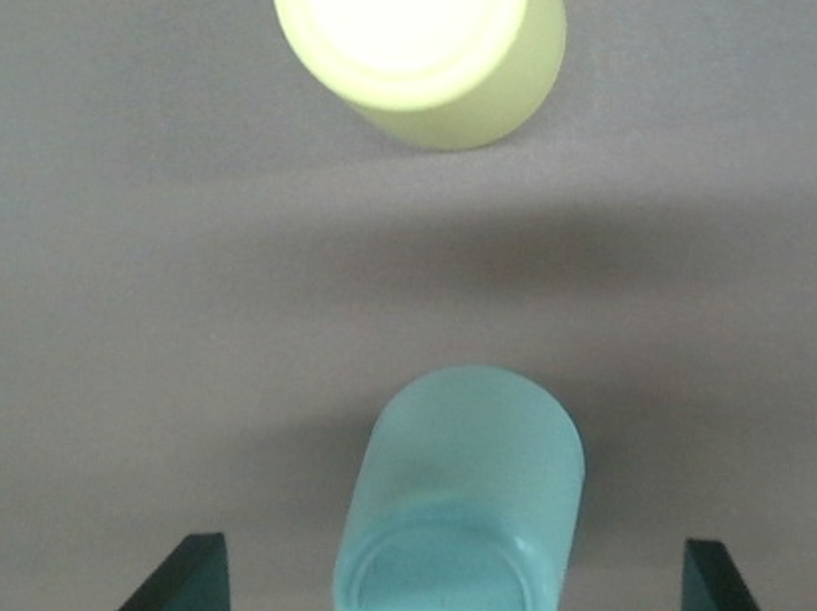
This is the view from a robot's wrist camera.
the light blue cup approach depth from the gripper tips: 1.1 inches
